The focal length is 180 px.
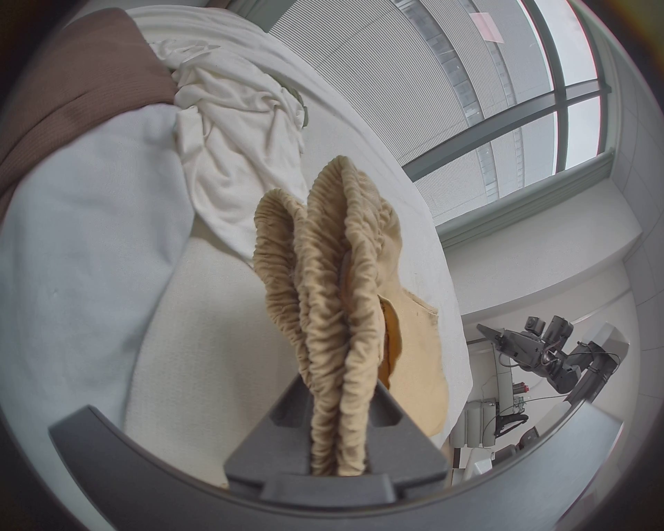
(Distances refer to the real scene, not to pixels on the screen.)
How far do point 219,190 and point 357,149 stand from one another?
1.410ft

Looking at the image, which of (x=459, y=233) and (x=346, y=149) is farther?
(x=459, y=233)

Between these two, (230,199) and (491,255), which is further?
(491,255)

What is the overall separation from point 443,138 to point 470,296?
1.518 metres

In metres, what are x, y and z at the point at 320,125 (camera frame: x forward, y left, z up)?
(0.314, 0.022, 0.292)

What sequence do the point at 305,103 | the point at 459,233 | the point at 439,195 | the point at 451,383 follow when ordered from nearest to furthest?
1. the point at 305,103
2. the point at 451,383
3. the point at 439,195
4. the point at 459,233

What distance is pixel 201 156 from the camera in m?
0.093

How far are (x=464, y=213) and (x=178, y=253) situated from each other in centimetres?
210.6

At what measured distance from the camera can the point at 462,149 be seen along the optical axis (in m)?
0.951

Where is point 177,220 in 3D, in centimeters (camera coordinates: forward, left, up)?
(8.7, 9.4, 2.8)

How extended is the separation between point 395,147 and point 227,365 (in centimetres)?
149.1

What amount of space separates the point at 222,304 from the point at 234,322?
15 mm

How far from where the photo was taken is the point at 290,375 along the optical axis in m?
0.122

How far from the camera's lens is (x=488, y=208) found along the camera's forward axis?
51.65 inches

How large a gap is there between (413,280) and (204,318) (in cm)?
39.8

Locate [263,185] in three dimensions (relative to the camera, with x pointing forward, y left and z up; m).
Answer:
(0.140, 0.058, 0.068)

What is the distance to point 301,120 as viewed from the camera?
0.680 ft

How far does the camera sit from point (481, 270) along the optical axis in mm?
1550

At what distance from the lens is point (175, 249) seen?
0.087 meters

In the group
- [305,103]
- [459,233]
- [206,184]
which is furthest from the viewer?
[459,233]

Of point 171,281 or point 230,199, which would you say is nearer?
point 171,281

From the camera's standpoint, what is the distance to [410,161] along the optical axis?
1.225 m

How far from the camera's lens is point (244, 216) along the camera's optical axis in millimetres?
126
